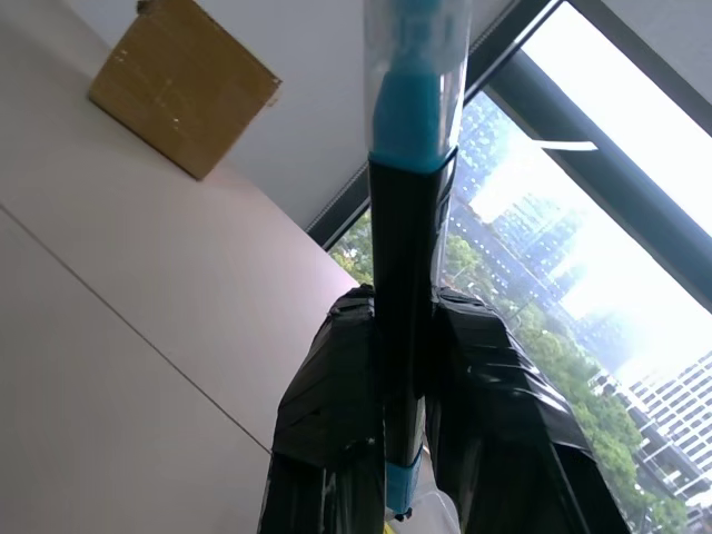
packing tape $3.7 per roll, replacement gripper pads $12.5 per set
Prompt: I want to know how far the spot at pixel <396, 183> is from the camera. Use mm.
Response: The z-distance from the camera to the spot at pixel <396, 183> is 62 mm.

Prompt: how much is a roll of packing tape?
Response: $3.7 per roll

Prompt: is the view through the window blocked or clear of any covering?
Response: mostly uncovered

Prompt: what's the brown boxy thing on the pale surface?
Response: It looks like a cardboard box.

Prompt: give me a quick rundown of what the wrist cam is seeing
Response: The view is tilted, with a pale surface on the left and a large window on the right looking out on trees and city buildings. Black-wrapped gripper fingers come up from the bottom, around a long black and teal object in the middle. There's also a brown box near the upper left.

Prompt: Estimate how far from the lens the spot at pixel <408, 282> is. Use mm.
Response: The distance between the lens and the spot at pixel <408, 282> is 70 mm.

